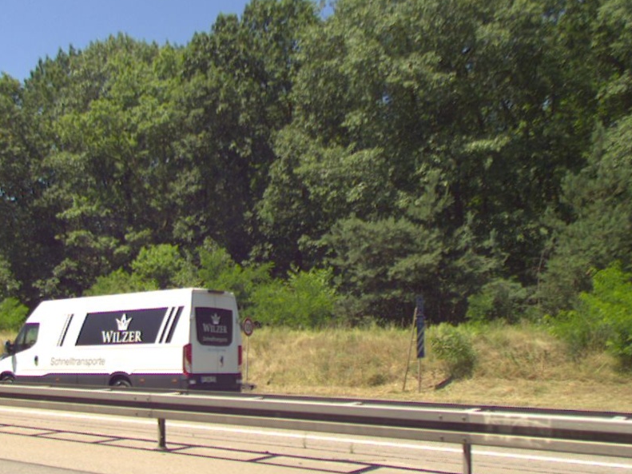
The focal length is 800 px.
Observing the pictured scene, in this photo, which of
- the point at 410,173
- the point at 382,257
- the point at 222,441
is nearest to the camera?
the point at 222,441

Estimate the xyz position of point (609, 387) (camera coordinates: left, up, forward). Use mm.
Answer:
(-9001, -4651, 26857)

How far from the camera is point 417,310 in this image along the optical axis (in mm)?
28906

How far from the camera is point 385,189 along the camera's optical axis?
46.8m

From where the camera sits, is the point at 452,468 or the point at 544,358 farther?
the point at 544,358

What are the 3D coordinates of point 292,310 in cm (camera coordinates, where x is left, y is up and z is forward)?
(45, -133, 1509)

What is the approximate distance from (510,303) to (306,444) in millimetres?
29919

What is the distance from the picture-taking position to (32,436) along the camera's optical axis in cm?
1125

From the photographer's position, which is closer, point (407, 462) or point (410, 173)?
point (407, 462)

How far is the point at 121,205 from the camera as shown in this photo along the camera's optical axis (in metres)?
61.3

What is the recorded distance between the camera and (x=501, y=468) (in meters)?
9.42

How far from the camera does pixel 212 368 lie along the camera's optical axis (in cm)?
1570

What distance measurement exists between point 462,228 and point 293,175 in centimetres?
1097

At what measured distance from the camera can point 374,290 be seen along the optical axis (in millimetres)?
41933

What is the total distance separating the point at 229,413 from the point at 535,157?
3925cm

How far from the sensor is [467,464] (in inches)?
377

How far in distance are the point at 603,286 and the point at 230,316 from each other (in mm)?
20914

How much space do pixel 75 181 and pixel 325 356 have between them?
5219cm

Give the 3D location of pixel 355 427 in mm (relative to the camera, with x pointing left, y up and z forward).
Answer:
(-391, -1875, 8193)

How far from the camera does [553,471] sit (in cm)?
908

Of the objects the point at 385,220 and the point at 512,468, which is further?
the point at 385,220

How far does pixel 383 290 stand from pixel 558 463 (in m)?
30.5

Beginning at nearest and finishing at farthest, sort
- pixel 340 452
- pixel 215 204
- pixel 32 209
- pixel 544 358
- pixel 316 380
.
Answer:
pixel 340 452 → pixel 316 380 → pixel 544 358 → pixel 215 204 → pixel 32 209
